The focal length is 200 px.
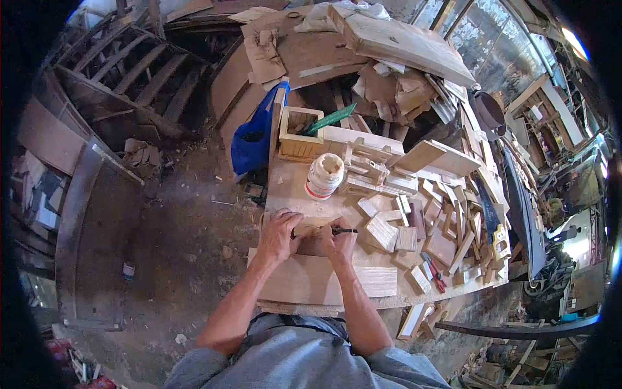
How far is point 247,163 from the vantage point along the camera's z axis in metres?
0.71

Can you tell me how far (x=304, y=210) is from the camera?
20.77 inches

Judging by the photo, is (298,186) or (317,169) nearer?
(317,169)

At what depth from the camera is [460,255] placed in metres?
0.54

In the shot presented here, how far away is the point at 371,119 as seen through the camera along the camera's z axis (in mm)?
880

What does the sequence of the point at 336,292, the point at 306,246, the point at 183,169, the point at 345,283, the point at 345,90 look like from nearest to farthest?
the point at 345,283
the point at 336,292
the point at 306,246
the point at 345,90
the point at 183,169

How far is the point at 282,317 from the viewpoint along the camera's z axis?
1.463 feet

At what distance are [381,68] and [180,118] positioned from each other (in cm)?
167.0

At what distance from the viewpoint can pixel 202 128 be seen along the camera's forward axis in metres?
1.45

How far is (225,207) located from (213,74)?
1331mm

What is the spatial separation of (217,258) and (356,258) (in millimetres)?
1114

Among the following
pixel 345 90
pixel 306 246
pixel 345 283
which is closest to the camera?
pixel 345 283

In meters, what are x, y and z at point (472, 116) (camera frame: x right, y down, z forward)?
(0.998, -0.535, 0.890)

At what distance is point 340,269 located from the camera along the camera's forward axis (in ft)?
1.39

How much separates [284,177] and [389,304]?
1.527 feet

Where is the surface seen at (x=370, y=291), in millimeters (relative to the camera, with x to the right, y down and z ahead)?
(143, 236, 471)

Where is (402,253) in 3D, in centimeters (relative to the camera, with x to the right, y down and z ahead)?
(25.5, 15.5, 53.6)

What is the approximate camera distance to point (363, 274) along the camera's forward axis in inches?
19.03

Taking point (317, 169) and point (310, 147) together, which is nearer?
point (317, 169)

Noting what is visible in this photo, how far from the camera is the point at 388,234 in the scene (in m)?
0.52

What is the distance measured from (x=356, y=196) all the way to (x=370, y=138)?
17.2 centimetres

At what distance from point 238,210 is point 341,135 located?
1107 mm

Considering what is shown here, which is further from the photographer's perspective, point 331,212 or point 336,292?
point 331,212
